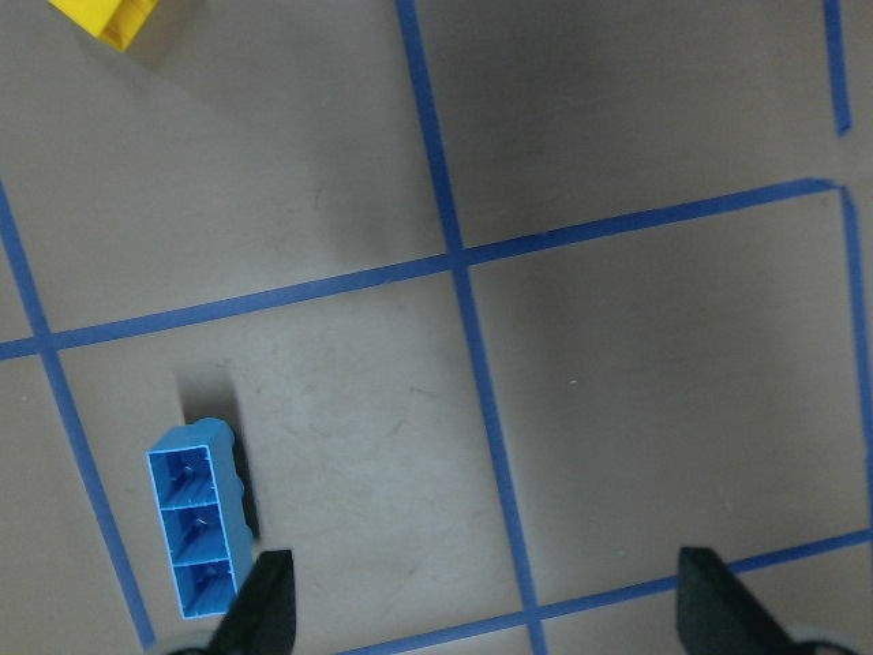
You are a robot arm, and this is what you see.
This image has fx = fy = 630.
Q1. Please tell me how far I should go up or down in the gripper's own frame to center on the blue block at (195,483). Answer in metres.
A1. Down by 0.049 metres

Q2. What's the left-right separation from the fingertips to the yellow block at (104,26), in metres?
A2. Left by 0.175 metres

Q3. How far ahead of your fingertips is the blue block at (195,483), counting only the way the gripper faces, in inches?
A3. 7.2 inches

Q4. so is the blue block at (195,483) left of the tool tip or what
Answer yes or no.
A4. Yes

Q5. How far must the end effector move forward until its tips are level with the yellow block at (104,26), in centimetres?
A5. 16.3 centimetres

